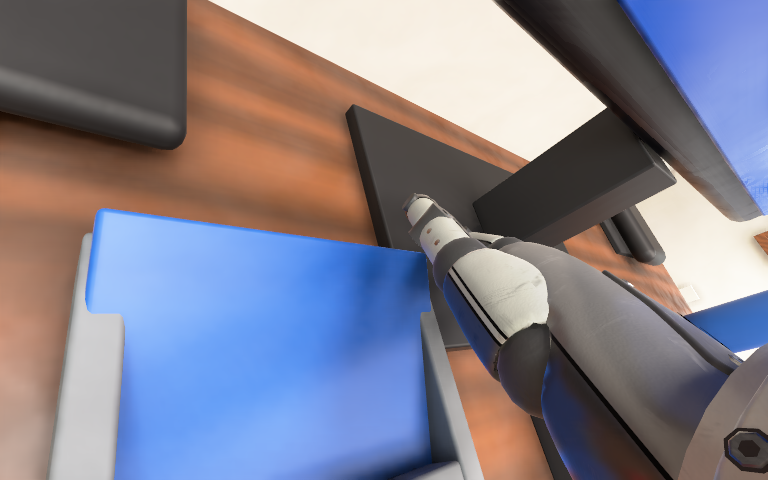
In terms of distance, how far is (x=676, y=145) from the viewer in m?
0.214

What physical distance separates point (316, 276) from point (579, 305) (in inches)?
3.88

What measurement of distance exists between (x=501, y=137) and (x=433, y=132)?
1.715 m

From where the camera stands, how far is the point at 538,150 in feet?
6.914

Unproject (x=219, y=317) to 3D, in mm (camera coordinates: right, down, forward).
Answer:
(-53, 25, 119)

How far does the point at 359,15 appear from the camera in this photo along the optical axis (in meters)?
1.186

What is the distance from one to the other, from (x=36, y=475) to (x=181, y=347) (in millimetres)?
46

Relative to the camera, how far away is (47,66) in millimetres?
126

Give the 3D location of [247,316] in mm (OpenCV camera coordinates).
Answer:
(-46, 26, 125)

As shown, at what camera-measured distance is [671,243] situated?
2.703m

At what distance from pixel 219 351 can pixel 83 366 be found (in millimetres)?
34

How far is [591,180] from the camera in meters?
0.237

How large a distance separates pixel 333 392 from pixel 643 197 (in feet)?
0.786

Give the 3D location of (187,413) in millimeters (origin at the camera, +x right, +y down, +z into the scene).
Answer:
(-57, 50, 107)

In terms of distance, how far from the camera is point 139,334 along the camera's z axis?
10.4cm

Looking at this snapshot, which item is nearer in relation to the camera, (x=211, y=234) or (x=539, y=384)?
(x=539, y=384)

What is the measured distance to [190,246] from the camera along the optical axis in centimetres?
11.8

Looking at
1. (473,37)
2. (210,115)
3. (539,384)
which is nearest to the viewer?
(539,384)

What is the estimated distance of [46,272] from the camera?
4.76 inches

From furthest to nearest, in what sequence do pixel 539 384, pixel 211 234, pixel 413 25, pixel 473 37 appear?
pixel 473 37, pixel 413 25, pixel 211 234, pixel 539 384

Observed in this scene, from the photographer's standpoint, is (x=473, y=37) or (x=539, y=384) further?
(x=473, y=37)

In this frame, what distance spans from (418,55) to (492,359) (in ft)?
4.838
